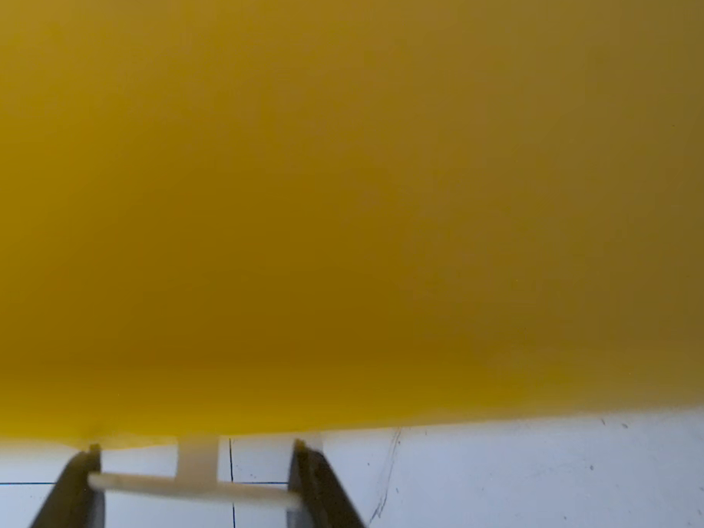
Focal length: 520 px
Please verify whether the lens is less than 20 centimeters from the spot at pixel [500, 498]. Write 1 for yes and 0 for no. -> 0
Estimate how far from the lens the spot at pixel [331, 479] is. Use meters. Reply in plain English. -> In camera coordinates, the spot at pixel [331, 479] has a depth of 0.090 meters.
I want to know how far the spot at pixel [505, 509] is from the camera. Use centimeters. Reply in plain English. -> In this image, the depth of the spot at pixel [505, 509] is roughly 34.5 centimeters.
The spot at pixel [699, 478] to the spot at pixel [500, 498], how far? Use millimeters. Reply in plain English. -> Going straight from the spot at pixel [699, 478] to the spot at pixel [500, 498] covers 129 millimeters.
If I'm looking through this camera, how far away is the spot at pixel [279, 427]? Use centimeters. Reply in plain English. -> The range from the camera to the spot at pixel [279, 427] is 7.2 centimeters.
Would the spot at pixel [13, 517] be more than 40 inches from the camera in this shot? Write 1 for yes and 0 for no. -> 0
